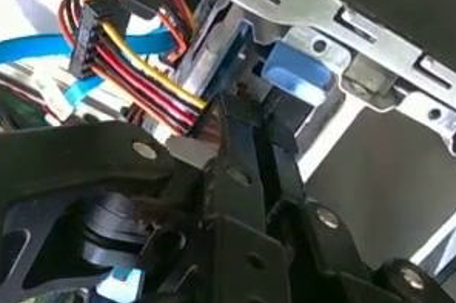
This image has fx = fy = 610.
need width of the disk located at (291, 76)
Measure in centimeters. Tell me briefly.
Edge to edge, the disk located at (291, 76) spans 1 centimeter.

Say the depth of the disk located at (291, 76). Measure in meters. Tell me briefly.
The camera is separated from the disk located at (291, 76) by 0.15 meters.

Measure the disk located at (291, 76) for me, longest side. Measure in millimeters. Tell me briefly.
In real life, the disk located at (291, 76) is about 18 millimeters long.

